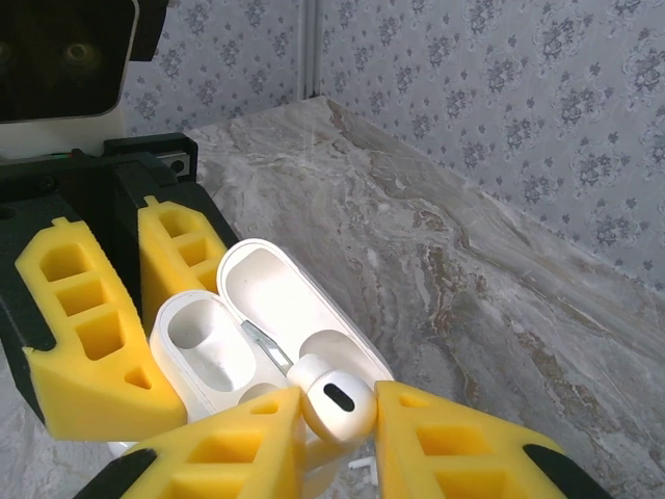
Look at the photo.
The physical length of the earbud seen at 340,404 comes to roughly 0.022 m.
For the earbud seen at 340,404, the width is 0.013 m.
